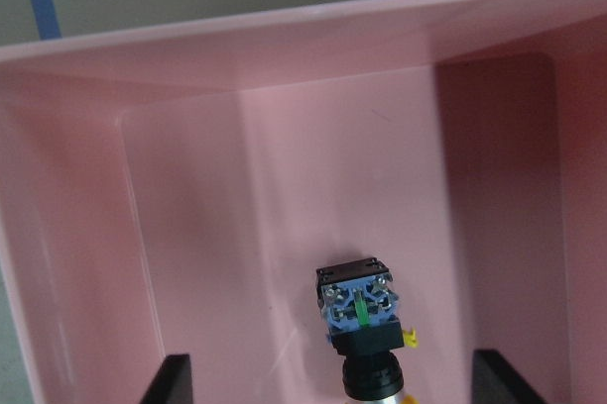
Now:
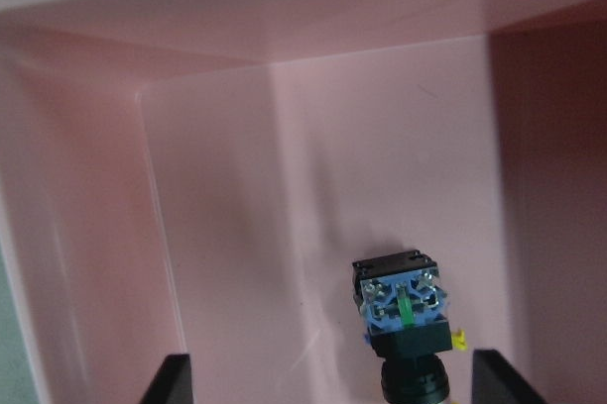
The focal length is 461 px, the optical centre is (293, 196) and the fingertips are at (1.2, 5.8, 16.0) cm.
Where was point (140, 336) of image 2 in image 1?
[122, 342]
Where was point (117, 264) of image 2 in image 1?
[100, 277]
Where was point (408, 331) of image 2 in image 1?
[364, 330]
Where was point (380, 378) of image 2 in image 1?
[341, 375]
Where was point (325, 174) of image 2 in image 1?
[291, 190]
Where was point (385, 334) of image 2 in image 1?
[344, 334]
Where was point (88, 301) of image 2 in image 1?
[75, 311]
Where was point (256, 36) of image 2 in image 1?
[223, 71]
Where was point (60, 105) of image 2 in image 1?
[49, 136]
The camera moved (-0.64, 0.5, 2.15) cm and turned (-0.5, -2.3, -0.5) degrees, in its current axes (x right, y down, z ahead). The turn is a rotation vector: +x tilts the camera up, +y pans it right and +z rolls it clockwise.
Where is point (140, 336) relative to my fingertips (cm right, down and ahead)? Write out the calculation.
Match in image 1: (122, 342)
Lens distortion: small
With the camera's turn undone = (122, 342) rotated by (0.5, 2.3, 0.5) degrees = (142, 334)
Shift in x = 142 - 140 = 2 px, too small to triangulate
Estimated depth ≈ 18.0 cm
Right of the camera = (x - centre x) · depth / focal length = (140 - 293) · 18.0 / 461 = -6.0 cm
Down from the camera = (y - centre y) · depth / focal length = (336 - 196) · 18.0 / 461 = 5.5 cm
Offset = (right, down, depth) - fingertips = (-6.0, 5.5, 18.0) - (1.2, 5.8, 16.0) = (-7.2, -0.3, 2.0) cm
Between the fingers? no
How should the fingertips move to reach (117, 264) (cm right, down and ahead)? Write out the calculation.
Match in image 1: (100, 277)
Lens distortion: small
With the camera's turn undone = (100, 277) rotated by (0.5, 2.3, 0.5) degrees = (121, 270)
Shift in y = 270 - 264 = 6 px, too small to triangulate
Estimated depth ≈ 16.8 cm
Right of the camera = (x - centre x) · depth / focal length = (117 - 293) · 16.8 / 461 = -6.4 cm
Down from the camera = (y - centre y) · depth / focal length = (264 - 196) · 16.8 / 461 = 2.5 cm
Offset = (right, down, depth) - fingertips = (-6.4, 2.5, 16.8) - (1.2, 5.8, 16.0) = (-7.6, -3.3, 0.8) cm
Between the fingers? no
